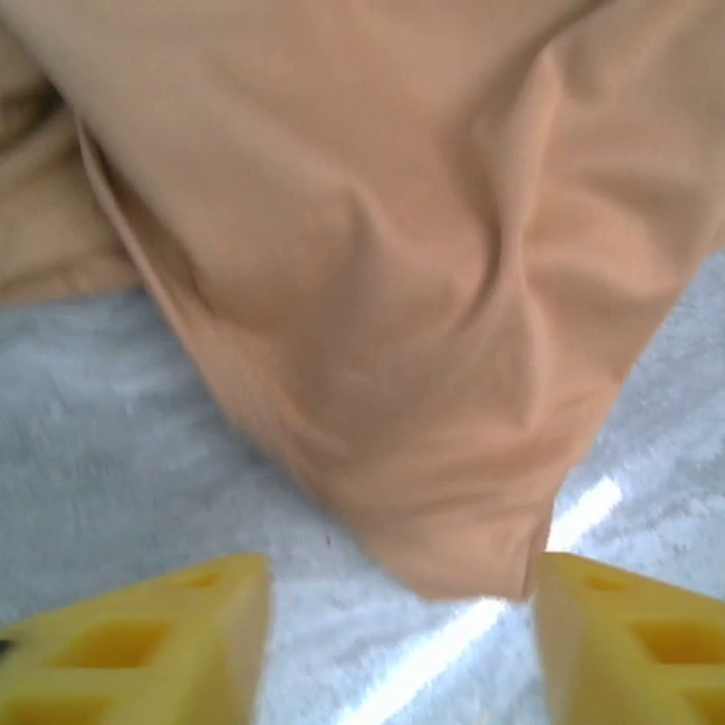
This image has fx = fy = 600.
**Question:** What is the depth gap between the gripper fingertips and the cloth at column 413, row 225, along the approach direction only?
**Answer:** The axial distance from the jaws to the cloth at column 413, row 225 is 7.5cm.

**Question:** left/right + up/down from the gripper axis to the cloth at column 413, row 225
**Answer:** The in-plane displacement from the gripper axis to the cloth at column 413, row 225 amounts to 0.3cm right and 4.0cm up.

